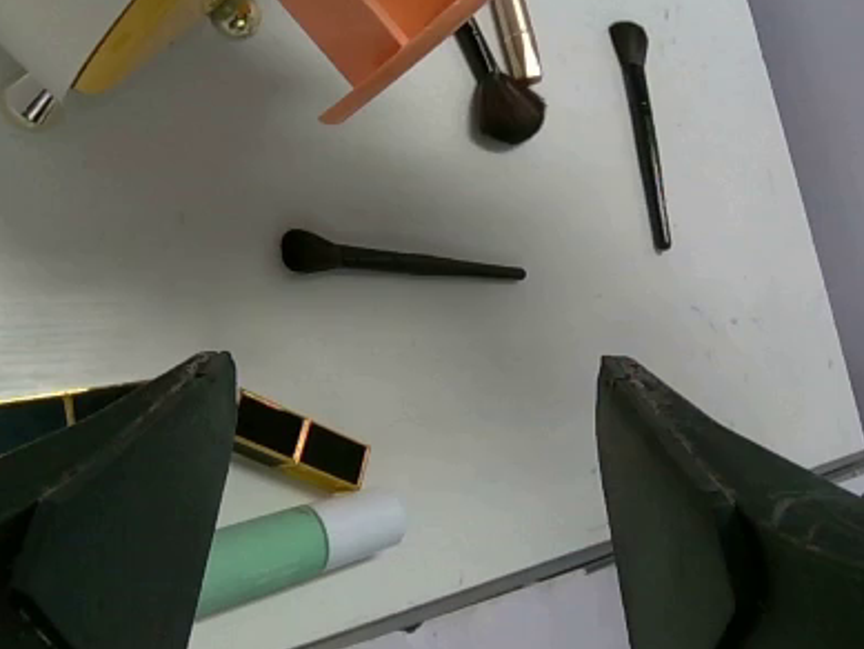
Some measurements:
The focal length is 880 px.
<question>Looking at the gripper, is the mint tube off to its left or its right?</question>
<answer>left</answer>
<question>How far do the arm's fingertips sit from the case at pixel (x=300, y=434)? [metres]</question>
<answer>0.262</answer>
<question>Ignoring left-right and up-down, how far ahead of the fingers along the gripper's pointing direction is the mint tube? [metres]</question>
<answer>0.065</answer>
